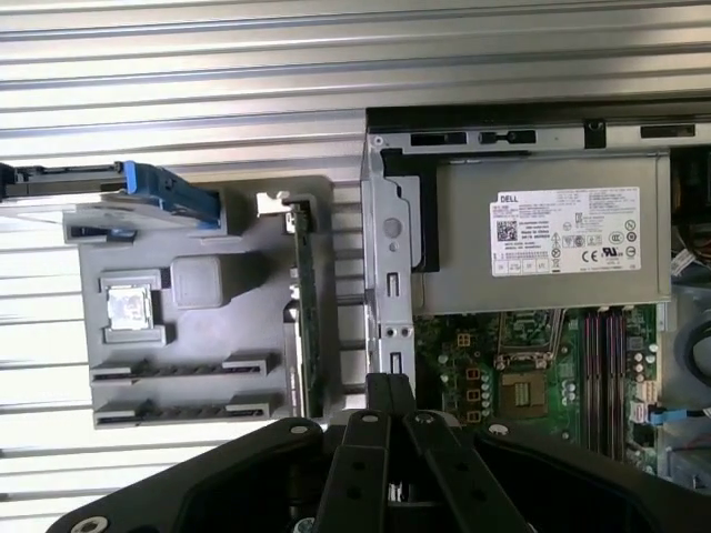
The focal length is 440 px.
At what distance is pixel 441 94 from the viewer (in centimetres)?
36.8

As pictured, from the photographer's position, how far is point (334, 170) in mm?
371

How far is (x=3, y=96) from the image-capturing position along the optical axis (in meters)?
0.368

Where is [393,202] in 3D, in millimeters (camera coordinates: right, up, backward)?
(18, 33, -207)

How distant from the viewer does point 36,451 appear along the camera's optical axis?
38.4cm

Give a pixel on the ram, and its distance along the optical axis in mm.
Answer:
[618, 383], 367 mm

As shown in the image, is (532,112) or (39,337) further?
(39,337)

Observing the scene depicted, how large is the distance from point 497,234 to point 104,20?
37.0 cm

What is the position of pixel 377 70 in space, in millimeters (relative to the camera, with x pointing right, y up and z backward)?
(17, 169, -367)

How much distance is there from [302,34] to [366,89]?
2.75 inches

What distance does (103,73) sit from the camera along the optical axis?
367 millimetres

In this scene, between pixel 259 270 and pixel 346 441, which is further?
pixel 259 270

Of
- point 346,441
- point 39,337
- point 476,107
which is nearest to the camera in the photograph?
point 346,441

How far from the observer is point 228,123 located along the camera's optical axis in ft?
1.210

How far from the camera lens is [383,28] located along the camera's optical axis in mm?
366

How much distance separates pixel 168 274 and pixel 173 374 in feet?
0.274

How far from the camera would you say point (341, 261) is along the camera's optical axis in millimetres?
376

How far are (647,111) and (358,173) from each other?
21.3cm
